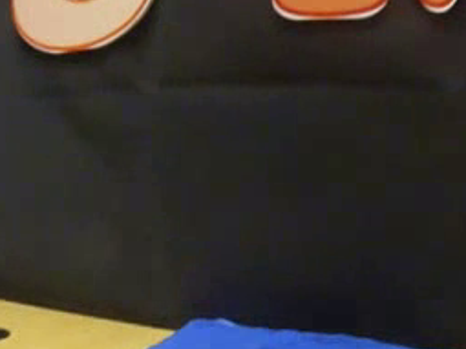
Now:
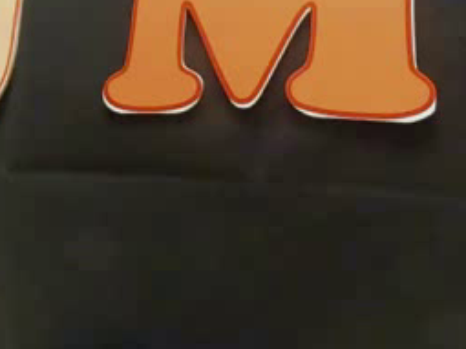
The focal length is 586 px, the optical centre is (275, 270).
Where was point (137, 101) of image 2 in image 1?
[314, 6]
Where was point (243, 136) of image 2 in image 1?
[437, 43]
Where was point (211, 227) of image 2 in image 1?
[405, 145]
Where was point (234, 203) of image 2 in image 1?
[432, 119]
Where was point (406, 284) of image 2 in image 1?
out of view
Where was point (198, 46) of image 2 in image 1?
out of view
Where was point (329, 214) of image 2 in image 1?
out of view
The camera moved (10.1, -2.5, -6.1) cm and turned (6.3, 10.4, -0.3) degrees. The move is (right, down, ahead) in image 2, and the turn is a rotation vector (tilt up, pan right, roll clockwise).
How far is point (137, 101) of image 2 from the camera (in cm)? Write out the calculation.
In image 1: (314, 6)
Lens distortion: too large to triangulate
Depth ≈ 67.1 cm
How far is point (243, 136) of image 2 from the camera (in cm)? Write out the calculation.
In image 1: (437, 43)
Lens distortion: too large to triangulate
Depth ≈ 64.7 cm
